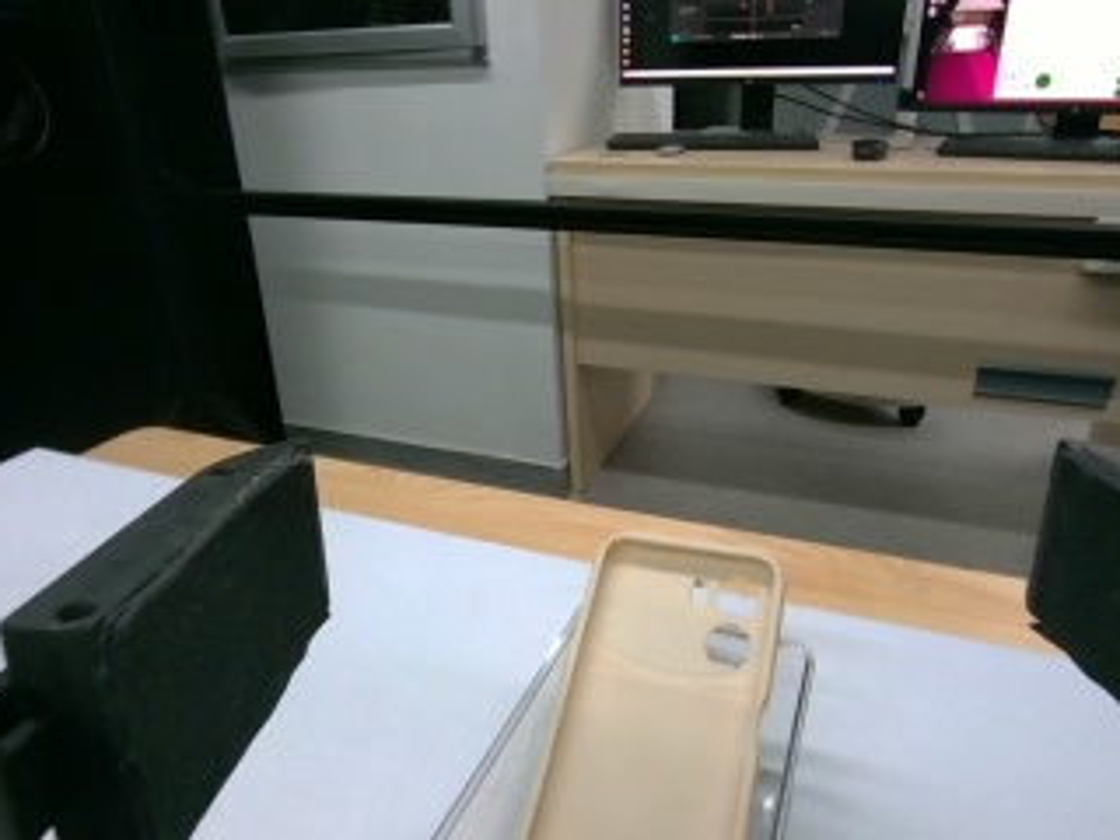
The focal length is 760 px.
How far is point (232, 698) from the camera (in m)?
0.074
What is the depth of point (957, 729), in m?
0.351
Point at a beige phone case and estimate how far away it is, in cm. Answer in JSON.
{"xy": [652, 747], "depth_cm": 28.7}
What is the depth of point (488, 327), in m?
1.644
